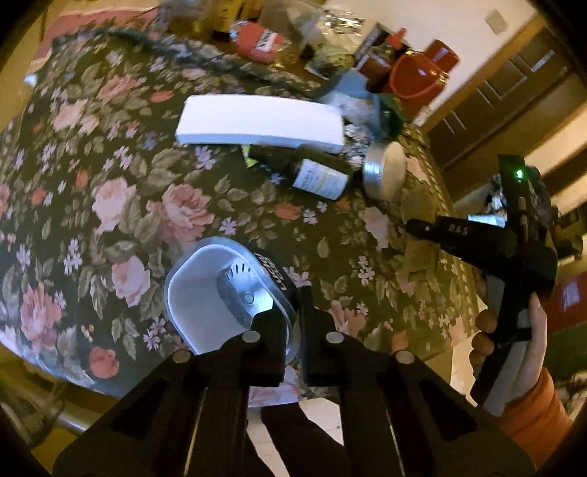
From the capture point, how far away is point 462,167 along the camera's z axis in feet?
4.022

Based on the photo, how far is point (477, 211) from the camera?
1.275 m

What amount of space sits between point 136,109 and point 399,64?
428 mm

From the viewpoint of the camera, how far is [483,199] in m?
1.170

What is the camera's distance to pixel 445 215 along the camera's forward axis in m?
0.307

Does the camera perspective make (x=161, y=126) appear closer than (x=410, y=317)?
Yes

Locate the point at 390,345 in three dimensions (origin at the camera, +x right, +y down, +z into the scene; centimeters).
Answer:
(9.3, 10.4, 18.3)

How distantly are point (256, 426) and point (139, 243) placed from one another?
879 millimetres

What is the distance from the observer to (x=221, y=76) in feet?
0.753

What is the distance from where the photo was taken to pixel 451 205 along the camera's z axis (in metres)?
0.332

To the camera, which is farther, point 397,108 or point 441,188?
point 441,188

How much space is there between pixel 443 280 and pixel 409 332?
0.099 metres

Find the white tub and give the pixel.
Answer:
(205, 301)

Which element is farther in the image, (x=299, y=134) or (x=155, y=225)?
(x=299, y=134)

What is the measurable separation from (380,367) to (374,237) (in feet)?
0.566

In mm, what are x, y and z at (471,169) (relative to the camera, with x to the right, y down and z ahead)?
(1239, -466, 1163)

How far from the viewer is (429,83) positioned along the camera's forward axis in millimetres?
274

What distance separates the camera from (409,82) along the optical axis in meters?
0.294
